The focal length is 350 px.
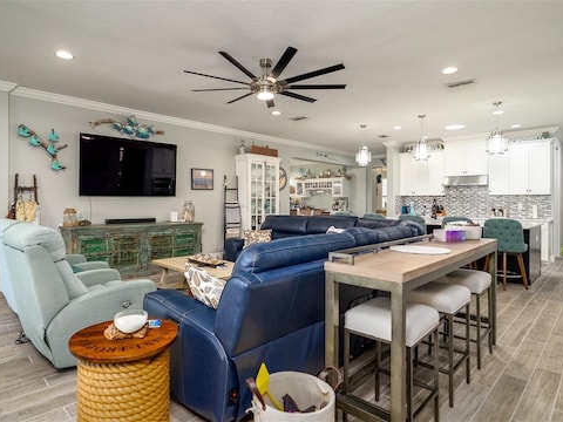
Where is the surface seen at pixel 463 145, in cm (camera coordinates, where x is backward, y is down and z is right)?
(-753, -134, 371)

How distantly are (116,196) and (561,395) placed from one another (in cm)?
526

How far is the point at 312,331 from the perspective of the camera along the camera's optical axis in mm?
2055

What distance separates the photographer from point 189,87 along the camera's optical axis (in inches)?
167

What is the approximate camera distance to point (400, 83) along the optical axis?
14.0 ft

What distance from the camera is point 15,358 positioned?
246 cm

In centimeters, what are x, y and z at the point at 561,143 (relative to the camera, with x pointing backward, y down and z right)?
(-788, -142, 582)

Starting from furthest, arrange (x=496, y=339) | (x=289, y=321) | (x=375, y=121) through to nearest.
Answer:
(x=375, y=121) → (x=496, y=339) → (x=289, y=321)

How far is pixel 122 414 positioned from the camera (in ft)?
4.90

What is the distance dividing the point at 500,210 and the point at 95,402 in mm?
7868

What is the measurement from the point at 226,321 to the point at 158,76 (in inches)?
128

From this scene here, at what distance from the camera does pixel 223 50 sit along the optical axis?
126 inches

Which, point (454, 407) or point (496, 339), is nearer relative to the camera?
point (454, 407)

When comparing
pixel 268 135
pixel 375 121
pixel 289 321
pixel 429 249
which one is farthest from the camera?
pixel 268 135

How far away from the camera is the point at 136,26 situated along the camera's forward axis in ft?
9.00

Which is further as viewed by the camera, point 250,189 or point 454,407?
point 250,189

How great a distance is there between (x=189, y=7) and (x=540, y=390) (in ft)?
11.4

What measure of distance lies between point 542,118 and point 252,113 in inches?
188

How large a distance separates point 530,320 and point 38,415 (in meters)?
4.22

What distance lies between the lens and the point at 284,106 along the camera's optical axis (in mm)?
5183

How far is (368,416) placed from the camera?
1726 mm

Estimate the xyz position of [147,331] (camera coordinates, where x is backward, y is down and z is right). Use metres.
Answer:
(-1.65, 0.59, -0.66)

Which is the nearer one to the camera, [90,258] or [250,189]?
[90,258]
